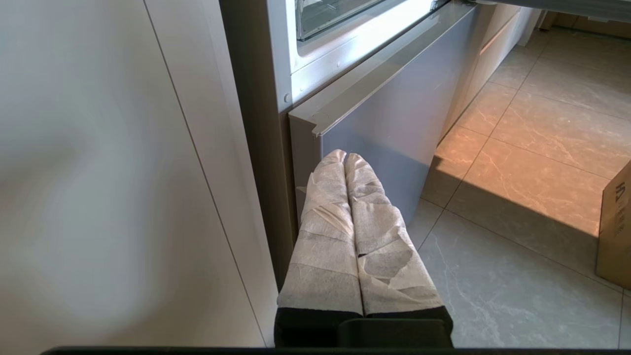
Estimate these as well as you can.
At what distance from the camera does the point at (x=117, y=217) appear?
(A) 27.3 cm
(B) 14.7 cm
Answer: (A)
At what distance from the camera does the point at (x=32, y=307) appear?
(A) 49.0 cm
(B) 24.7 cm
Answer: (B)
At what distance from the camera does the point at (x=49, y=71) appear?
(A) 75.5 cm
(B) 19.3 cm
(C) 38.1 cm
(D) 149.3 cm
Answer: (B)
